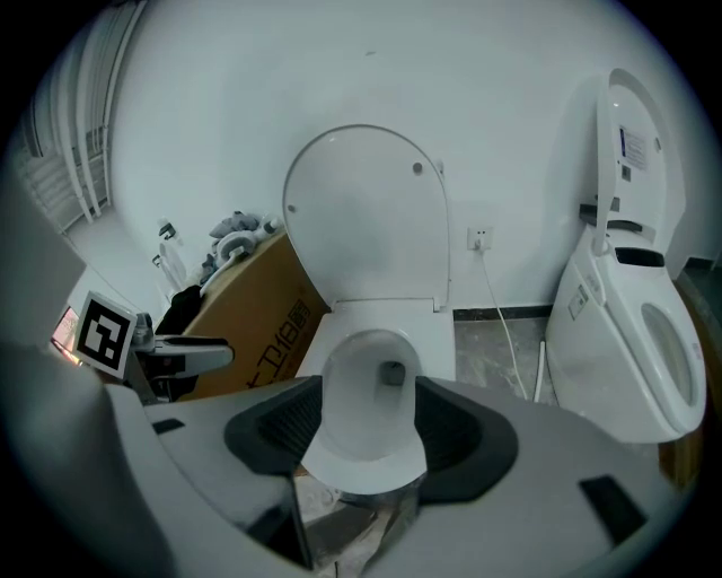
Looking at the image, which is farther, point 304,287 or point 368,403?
point 304,287

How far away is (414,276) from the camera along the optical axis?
369mm

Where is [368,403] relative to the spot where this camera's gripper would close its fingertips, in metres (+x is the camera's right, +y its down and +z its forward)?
(0.022, 0.277, 0.348)

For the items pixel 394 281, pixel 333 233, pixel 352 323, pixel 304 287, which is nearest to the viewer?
pixel 333 233

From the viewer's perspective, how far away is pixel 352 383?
0.47 metres

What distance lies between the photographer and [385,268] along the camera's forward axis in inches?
15.00

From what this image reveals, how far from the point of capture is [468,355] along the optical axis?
25.60 inches

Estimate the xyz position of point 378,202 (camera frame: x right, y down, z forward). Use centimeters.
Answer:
(2.8, -16.6, 29.2)

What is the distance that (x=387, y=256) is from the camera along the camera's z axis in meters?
0.36

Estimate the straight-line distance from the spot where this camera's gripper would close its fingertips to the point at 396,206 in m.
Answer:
0.28

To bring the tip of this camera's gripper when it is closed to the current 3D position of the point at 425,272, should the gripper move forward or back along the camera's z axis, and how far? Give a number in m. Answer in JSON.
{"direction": "forward", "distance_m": 0.247}

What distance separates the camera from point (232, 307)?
0.34 m

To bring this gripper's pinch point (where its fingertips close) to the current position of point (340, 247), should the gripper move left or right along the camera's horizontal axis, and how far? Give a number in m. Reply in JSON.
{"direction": "left", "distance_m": 0.045}

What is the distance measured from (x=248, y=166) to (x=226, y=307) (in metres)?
0.57

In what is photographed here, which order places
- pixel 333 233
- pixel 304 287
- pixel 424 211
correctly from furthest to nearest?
pixel 304 287 > pixel 333 233 > pixel 424 211

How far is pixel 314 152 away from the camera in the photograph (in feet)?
0.86

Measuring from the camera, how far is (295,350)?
1.674 feet

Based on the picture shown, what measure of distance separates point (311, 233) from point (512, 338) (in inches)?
35.61

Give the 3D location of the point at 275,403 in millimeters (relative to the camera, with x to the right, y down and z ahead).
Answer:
(-37, 47, 60)

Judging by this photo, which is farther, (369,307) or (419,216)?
(369,307)

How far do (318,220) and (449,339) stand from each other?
378 mm

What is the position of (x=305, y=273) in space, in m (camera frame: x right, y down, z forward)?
(-0.203, -0.066, 0.578)

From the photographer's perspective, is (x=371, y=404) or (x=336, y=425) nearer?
(x=336, y=425)

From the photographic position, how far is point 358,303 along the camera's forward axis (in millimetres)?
472

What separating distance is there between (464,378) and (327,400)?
0.54m

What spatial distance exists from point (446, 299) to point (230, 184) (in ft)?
3.08

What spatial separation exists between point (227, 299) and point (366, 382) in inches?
17.64
